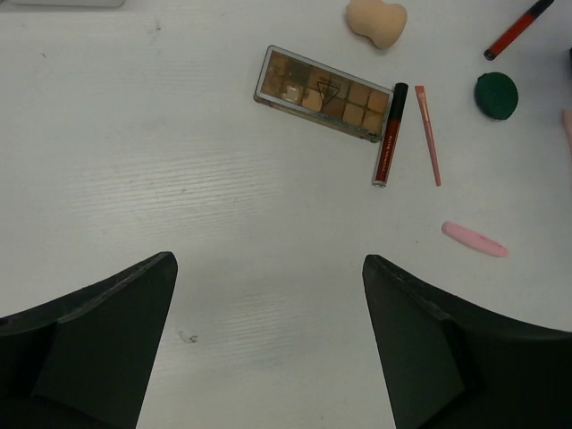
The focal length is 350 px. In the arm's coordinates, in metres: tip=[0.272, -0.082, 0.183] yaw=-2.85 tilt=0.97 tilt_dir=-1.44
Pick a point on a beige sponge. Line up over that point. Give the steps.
Beige sponge: at (375, 21)
Where the gripper would land: (235, 251)
Error right in the picture: about 0.121 m
Error up in the picture: about 0.208 m
Picture right, in the arm's axes = (cos(yaw), sin(yaw)) = (cos(-2.85), sin(-2.85)) = (-0.958, -0.287)
Picture up, in the arm's axes = (-sin(yaw), cos(yaw)) = (0.287, -0.958)
Move = error right * picture right + error up * picture up = 0.121 * (-0.958, -0.287) + 0.208 * (0.287, -0.958) = (-0.056, -0.234) m
Target = tip + move = (0.272, -0.082) + (-0.056, -0.234) = (0.216, -0.316) m
Distance to move = sqrt((-0.056)^2 + (-0.234)^2) = 0.241 m
Already lined up (within 0.02 m)? 0.241 >= 0.02, so no
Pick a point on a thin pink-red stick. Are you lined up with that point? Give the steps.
Thin pink-red stick: at (429, 134)
Where the gripper would land: (235, 251)
Error right in the picture: about 0.193 m
Error up in the picture: about 0.117 m
Picture right, in the arm's axes = (cos(yaw), sin(yaw)) = (cos(-2.85), sin(-2.85)) = (-0.958, -0.287)
Picture up, in the arm's axes = (-sin(yaw), cos(yaw)) = (0.287, -0.958)
Move = error right * picture right + error up * picture up = 0.193 * (-0.958, -0.287) + 0.117 * (0.287, -0.958) = (-0.151, -0.167) m
Target = tip + move = (0.272, -0.082) + (-0.151, -0.167) = (0.121, -0.249) m
Distance to move = sqrt((-0.151)^2 + (-0.167)^2) = 0.225 m
Lined up (within 0.02 m)? 0.225 >= 0.02, so no
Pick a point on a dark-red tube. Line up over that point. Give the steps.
Dark-red tube: at (389, 134)
Where the gripper would land: (235, 251)
Error right in the picture: about 0.145 m
Error up in the picture: about 0.112 m
Picture right, in the arm's axes = (cos(yaw), sin(yaw)) = (cos(-2.85), sin(-2.85)) = (-0.958, -0.287)
Picture up, in the arm's axes = (-sin(yaw), cos(yaw)) = (0.287, -0.958)
Move = error right * picture right + error up * picture up = 0.145 * (-0.958, -0.287) + 0.112 * (0.287, -0.958) = (-0.107, -0.149) m
Target = tip + move = (0.272, -0.082) + (-0.107, -0.149) = (0.165, -0.231) m
Distance to move = sqrt((-0.107)^2 + (-0.149)^2) = 0.183 m
Already lined up (within 0.02 m)? 0.183 >= 0.02, so no
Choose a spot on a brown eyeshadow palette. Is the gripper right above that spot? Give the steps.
Brown eyeshadow palette: at (323, 94)
Where the gripper would land: (235, 251)
Error right in the picture: about 0.079 m
Error up in the picture: about 0.146 m
Picture right, in the arm's axes = (cos(yaw), sin(yaw)) = (cos(-2.85), sin(-2.85)) = (-0.958, -0.287)
Picture up, in the arm's axes = (-sin(yaw), cos(yaw)) = (0.287, -0.958)
Move = error right * picture right + error up * picture up = 0.079 * (-0.958, -0.287) + 0.146 * (0.287, -0.958) = (-0.034, -0.163) m
Target = tip + move = (0.272, -0.082) + (-0.034, -0.163) = (0.238, -0.245) m
Distance to move = sqrt((-0.034)^2 + (-0.163)^2) = 0.167 m
Lined up (within 0.02 m)? 0.167 >= 0.02, so no
